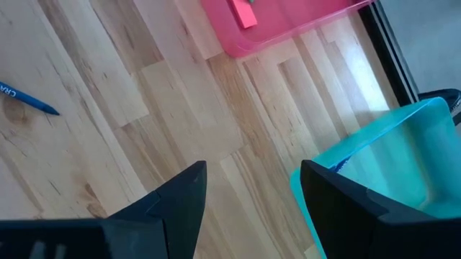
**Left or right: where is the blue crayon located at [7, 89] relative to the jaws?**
The answer is left.

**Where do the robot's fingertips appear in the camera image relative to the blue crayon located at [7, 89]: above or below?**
The robot's fingertips appear below the blue crayon located at [7, 89] in the camera image.

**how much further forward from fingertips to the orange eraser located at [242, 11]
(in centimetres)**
24.4 cm forward.

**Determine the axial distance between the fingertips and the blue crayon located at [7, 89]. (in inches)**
About 4.8 in along the axis.

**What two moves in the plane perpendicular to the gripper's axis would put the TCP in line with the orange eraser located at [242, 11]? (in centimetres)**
You'd move 0.2 cm left and 9.5 cm up.

